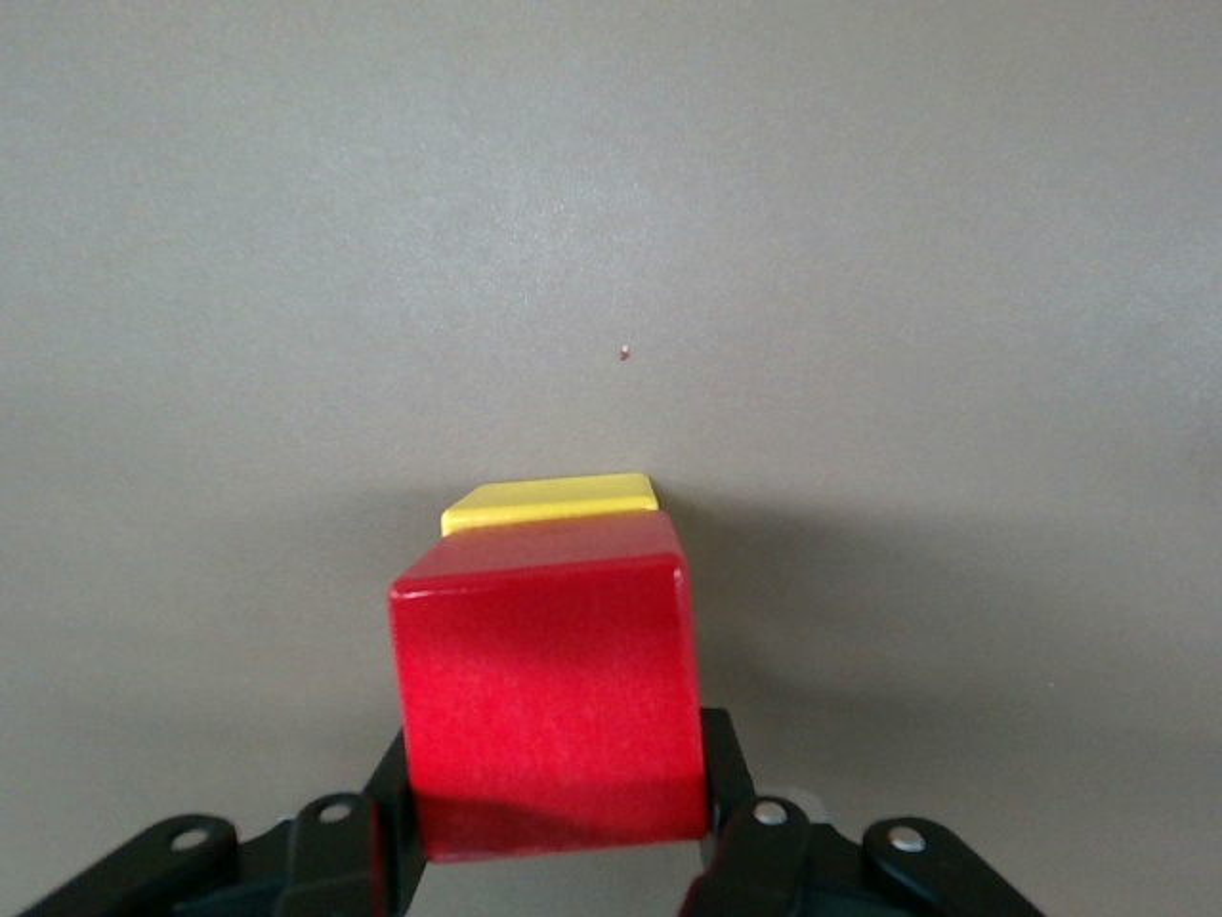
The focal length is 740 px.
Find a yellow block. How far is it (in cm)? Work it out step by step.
Position in the image: (550, 501)
Edge pixels: (441, 514), (651, 487)
Apparent size = sqrt((651 - 441)^2 + (514 - 487)^2) = 212 px
Physical size ≈ 5.2 cm
Distance = focal length * physical size / apparent size = 740 * 5.2 / 212 = 18.2 cm
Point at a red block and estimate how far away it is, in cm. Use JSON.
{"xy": [545, 690], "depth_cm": 11.9}
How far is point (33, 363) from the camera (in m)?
0.211
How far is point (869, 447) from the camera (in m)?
0.214
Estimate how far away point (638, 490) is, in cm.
18.2
